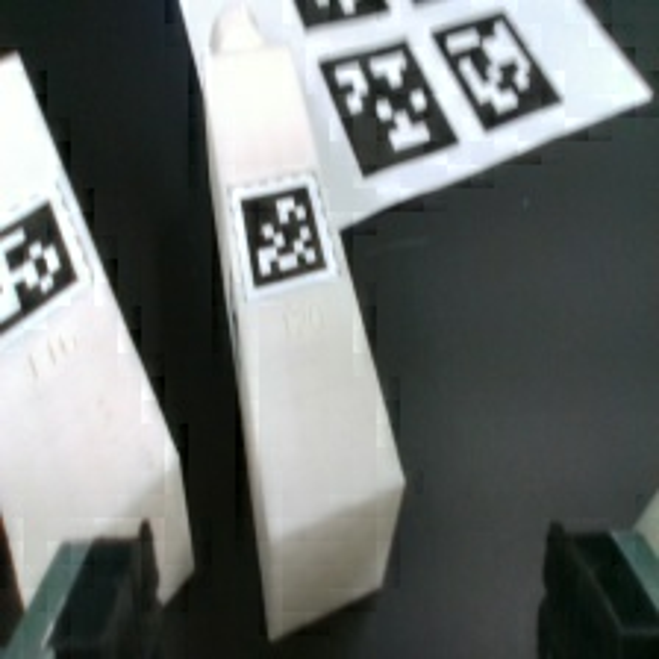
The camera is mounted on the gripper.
Operator: Along the viewing direction, how far away is the spot at 616,89?
Robot: 23.2 centimetres, roughly.
Operator: Please determine whether the spot at 4,466 is closer to the camera than the spot at 586,101.
Robot: yes
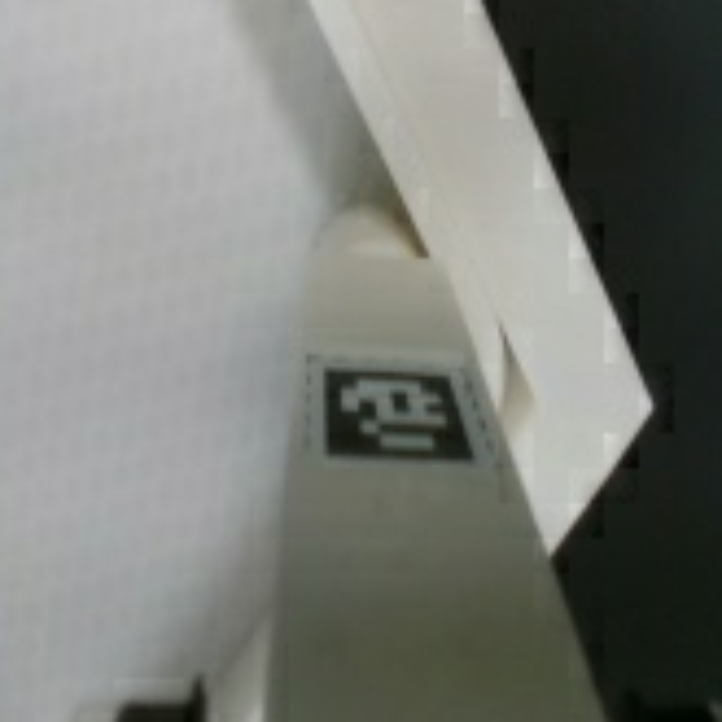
Operator: Along the viewing direction, how far away is the spot at 80,619?
Robot: 19.2 centimetres, roughly.
Operator: Please determine whether the spot at 361,693 is closer to the camera than the spot at 50,190.
Robot: yes
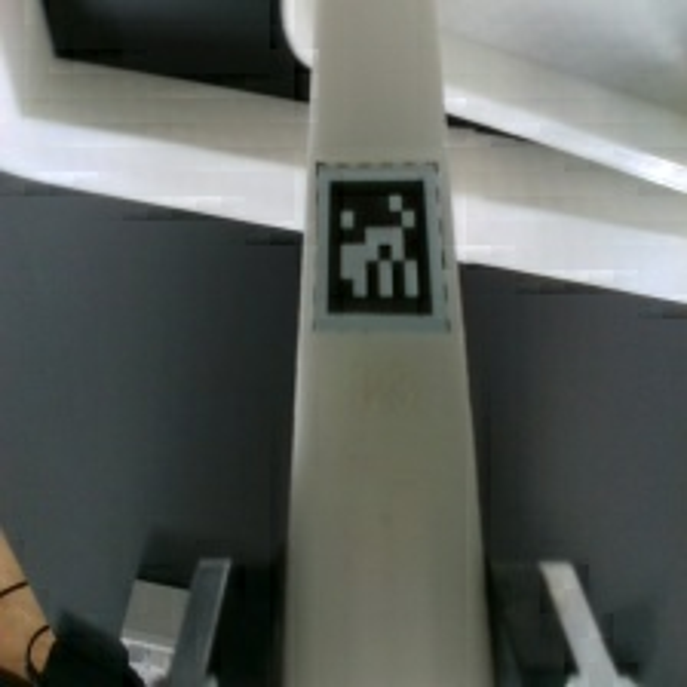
Operator: Along the viewing direction, how far away is the spot at 23,256?
Robot: 29.2 centimetres, roughly.
Operator: Please determine whether the spot at 185,185 is closer to the camera than the spot at 121,513.
Robot: yes
